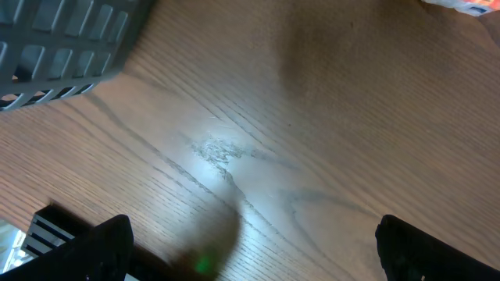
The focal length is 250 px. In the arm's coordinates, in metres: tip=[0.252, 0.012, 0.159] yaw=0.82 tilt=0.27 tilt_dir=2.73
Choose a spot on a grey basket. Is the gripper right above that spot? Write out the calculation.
Grey basket: at (68, 37)
Going straight down, the gripper lands at: (266, 141)
Error right in the picture ≈ -0.122 m
Error up in the picture ≈ 0.083 m
Picture right, in the arm's axes = (cos(yaw), sin(yaw)) = (cos(0.82), sin(0.82)) = (0.682, 0.731)
Picture up, in the arm's axes = (-sin(yaw), cos(yaw)) = (-0.731, 0.682)
Move = error right × picture right + error up × picture up = -0.122 × (0.682, 0.731) + 0.083 × (-0.731, 0.682) = (-0.144, -0.033) m
Target = tip + move = (0.252, 0.012) + (-0.144, -0.033) = (0.108, -0.021) m
Distance to move = √((-0.144)² + (-0.033)²) = 0.148 m
Lined up (within 0.02 m)? 0.148 ≥ 0.02, so no
